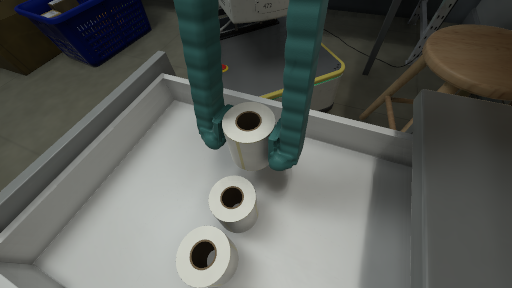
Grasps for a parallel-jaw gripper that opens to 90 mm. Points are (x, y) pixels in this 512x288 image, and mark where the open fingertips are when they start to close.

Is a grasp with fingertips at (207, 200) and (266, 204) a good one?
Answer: Yes

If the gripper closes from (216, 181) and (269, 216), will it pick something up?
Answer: Yes

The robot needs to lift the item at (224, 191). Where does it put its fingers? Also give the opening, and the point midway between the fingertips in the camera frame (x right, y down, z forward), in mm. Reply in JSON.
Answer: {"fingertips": [[207, 221], [262, 191]], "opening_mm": 80, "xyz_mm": [-27, 82, 274]}

